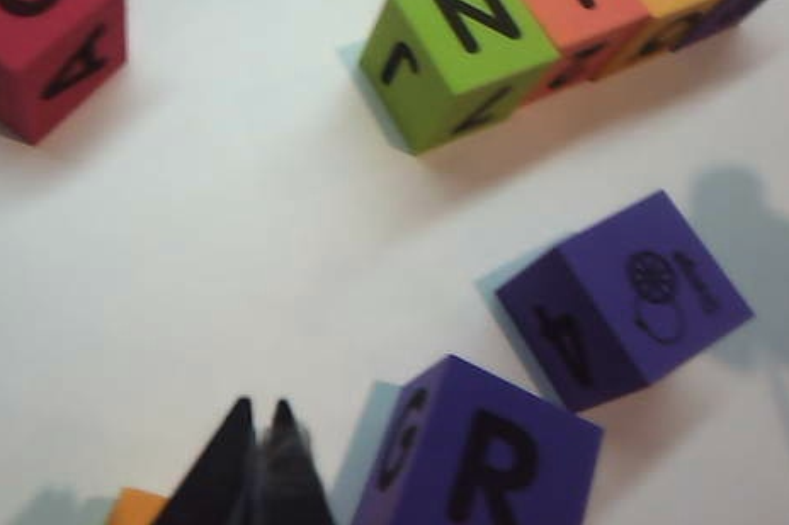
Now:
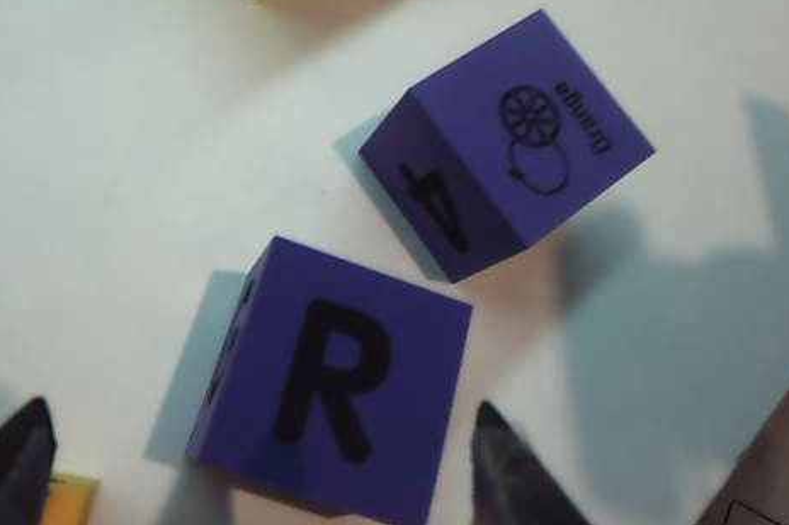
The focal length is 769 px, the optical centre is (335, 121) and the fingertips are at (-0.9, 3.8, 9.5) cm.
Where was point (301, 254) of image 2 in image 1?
[472, 371]
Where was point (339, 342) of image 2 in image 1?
[498, 447]
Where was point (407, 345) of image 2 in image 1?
[551, 457]
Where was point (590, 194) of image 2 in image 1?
[699, 346]
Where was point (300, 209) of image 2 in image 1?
[446, 335]
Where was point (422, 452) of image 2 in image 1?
out of view
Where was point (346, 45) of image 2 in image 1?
[487, 200]
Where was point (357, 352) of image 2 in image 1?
[512, 457]
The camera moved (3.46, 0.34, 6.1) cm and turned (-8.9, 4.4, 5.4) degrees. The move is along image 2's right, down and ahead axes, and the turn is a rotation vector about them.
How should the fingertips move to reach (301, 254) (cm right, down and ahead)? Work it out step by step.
Same point in image 1: (472, 371)
Lens distortion: small
Without the rotation = (472, 371) rotated by (8.9, -4.4, -5.4) degrees = (424, 232)
Shift in x = 424 - 301 = 123 px
Pixels from centre = 424 - 335 = 89 px
Depth = (focal length * move right - pixels from centre * move ahead) / shift = (769 * 3.46 - 89 * 6.1) / 123 = (2660.74 - 542.9) / 123 = 2117.84 / 123 = 17.2 cm
Right of the camera = (x - centre x) * depth / focal length = (301 - 335) * 17.2 / 769 = -0.8 cm
Down from the camera = (y - centre y) * depth / focal length = (254 - 121) * 17.2 / 769 = 3.0 cm
From the fingertips = (right, down, depth) - fingertips = (-0.8, 3.0, 17.2) - (-0.9, 3.8, 9.5) = (0.1, -0.8, 7.7) cm
Between the fingers? no
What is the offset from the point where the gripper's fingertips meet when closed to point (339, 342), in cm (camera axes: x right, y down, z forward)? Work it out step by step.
Same point in image 1: (498, 447)
Lens distortion: small
Without the rotation = (498, 447) rotated by (8.9, -4.4, -5.4) degrees = (453, 298)
Shift in x = 453 - 339 = 114 px
Pixels from centre = 453 - 335 = 118 px
Depth = (focal length * move right - pixels from centre * move ahead) / shift = (769 * 3.46 - 118 * 6.1) / 114 = (2660.74 - 719.8) / 114 = 1940.94 / 114 = 17.0 cm
Right of the camera = (x - centre x) * depth / focal length = (339 - 335) * 17.0 / 769 = 0.1 cm
Down from the camera = (y - centre y) * depth / focal length = (342 - 121) * 17.0 / 769 = 4.9 cm
From the fingertips = (right, down, depth) - fingertips = (0.1, 4.9, 17.0) - (-0.9, 3.8, 9.5) = (1.0, 1.1, 7.5) cm
Between the fingers? no
